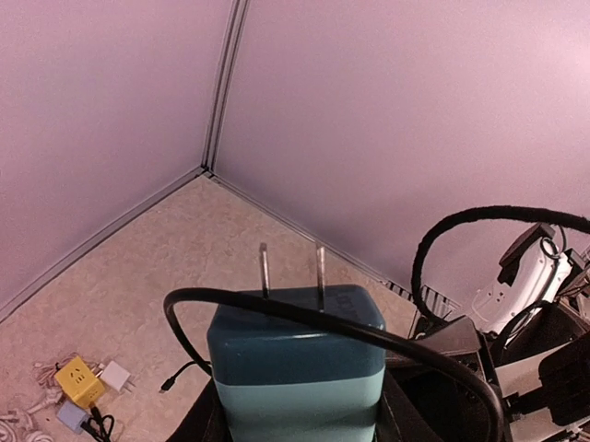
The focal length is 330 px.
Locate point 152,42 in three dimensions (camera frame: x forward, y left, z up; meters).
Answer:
(0.533, 0.283, 0.353)

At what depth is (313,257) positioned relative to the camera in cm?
81.6

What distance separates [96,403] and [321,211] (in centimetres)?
70.4

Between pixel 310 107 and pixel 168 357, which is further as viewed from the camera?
pixel 310 107

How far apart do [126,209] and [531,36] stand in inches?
38.43

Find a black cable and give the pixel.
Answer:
(277, 313)

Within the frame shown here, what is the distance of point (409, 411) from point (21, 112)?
58.2cm

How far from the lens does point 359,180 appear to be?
781 mm

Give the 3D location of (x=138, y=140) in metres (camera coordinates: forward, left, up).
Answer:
(0.660, 0.354, 0.183)

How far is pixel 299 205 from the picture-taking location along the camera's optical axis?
0.91 metres

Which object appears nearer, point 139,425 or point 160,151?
point 139,425

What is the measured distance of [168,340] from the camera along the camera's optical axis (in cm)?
55.4

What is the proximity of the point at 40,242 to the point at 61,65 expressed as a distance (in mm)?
349

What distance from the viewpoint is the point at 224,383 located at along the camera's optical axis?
70 millimetres

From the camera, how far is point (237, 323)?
2.92 inches

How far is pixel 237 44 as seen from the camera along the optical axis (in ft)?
2.41

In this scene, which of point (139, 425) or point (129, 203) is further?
point (129, 203)

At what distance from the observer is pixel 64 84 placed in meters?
0.41
